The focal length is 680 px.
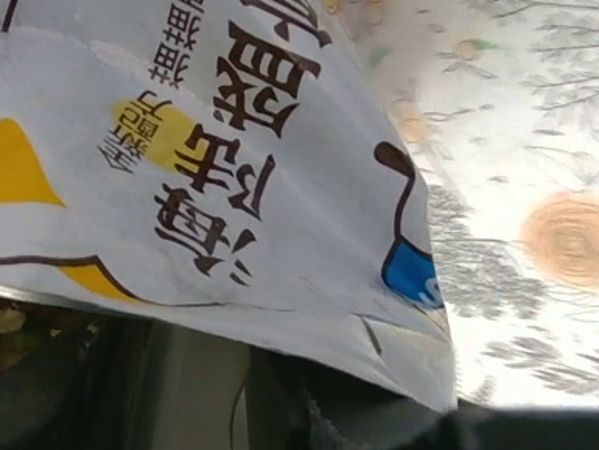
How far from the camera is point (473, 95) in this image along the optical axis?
0.275m

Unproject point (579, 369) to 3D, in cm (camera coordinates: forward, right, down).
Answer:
(31.6, 11.9, 6.3)

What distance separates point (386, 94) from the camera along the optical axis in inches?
11.49

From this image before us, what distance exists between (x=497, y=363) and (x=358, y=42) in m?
0.165

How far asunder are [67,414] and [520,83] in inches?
9.14

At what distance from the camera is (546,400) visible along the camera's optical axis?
1.099ft

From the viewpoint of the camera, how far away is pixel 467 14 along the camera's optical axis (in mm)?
260

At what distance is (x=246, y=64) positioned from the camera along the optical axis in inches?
5.47

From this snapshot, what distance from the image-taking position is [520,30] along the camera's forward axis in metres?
0.254

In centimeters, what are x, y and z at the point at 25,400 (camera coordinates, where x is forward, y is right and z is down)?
(7.5, -3.2, 2.0)

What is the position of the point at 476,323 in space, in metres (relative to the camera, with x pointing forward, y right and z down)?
(0.331, 0.080, 0.045)

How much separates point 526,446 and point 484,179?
0.266 metres

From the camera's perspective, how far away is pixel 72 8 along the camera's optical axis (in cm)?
14.6

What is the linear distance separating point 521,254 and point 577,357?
0.175 ft

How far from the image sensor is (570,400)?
32.8cm

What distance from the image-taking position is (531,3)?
248 millimetres
